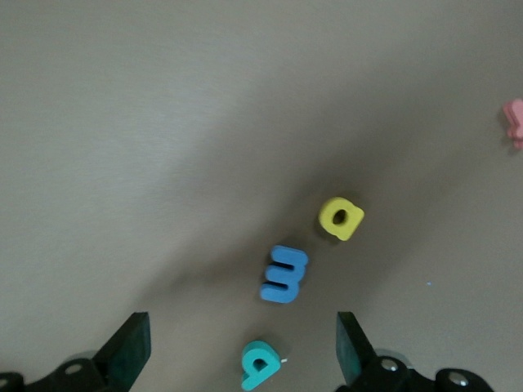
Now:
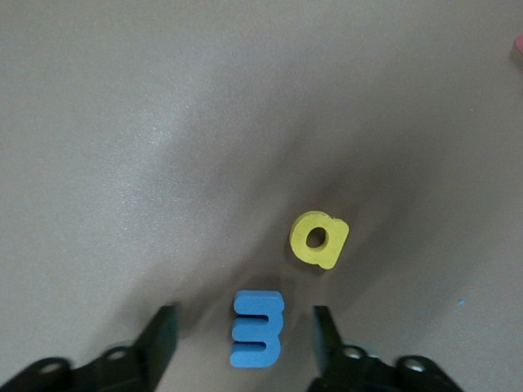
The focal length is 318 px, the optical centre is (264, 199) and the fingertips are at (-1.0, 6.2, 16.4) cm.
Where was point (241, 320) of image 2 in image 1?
[273, 266]
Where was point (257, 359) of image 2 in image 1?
[280, 296]
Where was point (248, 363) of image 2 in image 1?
[273, 298]
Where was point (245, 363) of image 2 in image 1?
[271, 298]
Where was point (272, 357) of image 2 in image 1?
[292, 296]
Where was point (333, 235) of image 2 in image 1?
[351, 217]
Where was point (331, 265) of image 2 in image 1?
[346, 238]
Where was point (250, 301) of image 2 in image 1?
[283, 253]
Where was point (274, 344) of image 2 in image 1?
[295, 287]
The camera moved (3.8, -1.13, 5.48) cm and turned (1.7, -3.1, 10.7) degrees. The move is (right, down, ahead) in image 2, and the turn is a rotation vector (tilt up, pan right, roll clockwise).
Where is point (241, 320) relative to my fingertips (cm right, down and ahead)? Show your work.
Same point in image 1: (273, 266)
Lens distortion: small
Corrected for the turn = (273, 266) rotated by (-1.7, 3.1, -10.7) degrees = (304, 272)
Shift in x = 304 - 241 = 63 px
Pixels from centre = 304 - 264 = 40 px
Depth = (focal length * move right - pixels from centre * move ahead) / shift = (318 * 3.8 - 40 * 5.48) / 63 = (1208.4 - 219.2) / 63 = 989.2 / 63 = 15.7 cm
Right of the camera = (x - centre x) * depth / focal length = (241 - 264) * 15.7 / 318 = -1.1 cm
Down from the camera = (y - centre y) * depth / focal length = (320 - 199) * 15.7 / 318 = 6.0 cm
Offset = (right, down, depth) - fingertips = (-1.1, 6.0, 15.7) - (-1.0, 6.2, 16.4) = (-0.1, -0.2, -0.7) cm
Between the fingers? yes
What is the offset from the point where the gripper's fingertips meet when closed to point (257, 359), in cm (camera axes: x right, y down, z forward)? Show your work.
Same point in image 1: (280, 296)
Lens distortion: small
Corrected for the turn = (280, 296) rotated by (-1.7, 3.1, -10.7) degrees = (316, 301)
Shift in x = 316 - 257 = 59 px
Pixels from centre = 316 - 264 = 52 px
Depth = (focal length * move right - pixels from centre * move ahead) / shift = (318 * 3.8 - 52 * 5.48) / 59 = (1208.4 - 284.96) / 59 = 923.44 / 59 = 15.7 cm
Right of the camera = (x - centre x) * depth / focal length = (257 - 264) * 15.7 / 318 = -0.3 cm
Down from the camera = (y - centre y) * depth / focal length = (359 - 199) * 15.7 / 318 = 7.9 cm
Offset = (right, down, depth) - fingertips = (-0.3, 7.9, 15.7) - (-1.0, 6.2, 16.4) = (0.7, 1.7, -0.7) cm
Between the fingers? maybe
